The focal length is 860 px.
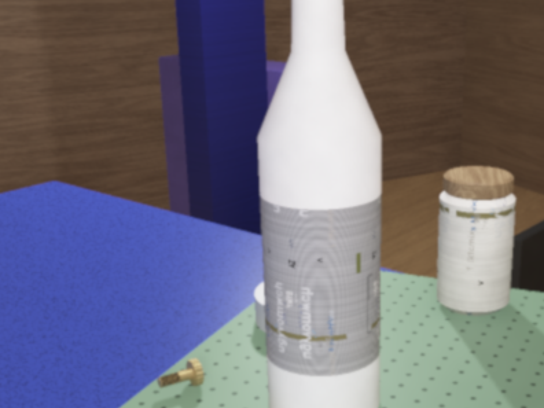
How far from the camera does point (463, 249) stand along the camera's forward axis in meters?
0.694

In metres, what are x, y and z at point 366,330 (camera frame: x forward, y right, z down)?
(0.540, 0.060, 0.080)

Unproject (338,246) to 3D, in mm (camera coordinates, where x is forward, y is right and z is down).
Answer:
(515, 40, 25)

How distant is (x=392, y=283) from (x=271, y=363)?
0.842 feet

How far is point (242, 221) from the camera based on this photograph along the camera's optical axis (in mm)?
2290

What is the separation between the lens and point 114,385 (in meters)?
0.625

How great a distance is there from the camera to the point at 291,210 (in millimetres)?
513

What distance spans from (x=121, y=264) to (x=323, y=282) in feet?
1.280

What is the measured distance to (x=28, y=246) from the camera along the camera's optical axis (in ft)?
3.049

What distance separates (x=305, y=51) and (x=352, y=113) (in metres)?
0.045

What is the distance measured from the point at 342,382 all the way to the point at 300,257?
89mm

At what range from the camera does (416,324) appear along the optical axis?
700mm

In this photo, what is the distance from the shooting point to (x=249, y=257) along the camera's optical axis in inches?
34.36

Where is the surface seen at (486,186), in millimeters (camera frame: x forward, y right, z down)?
(677, 172, -15)

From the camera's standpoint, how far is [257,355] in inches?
26.00

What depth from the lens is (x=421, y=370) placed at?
0.624 meters
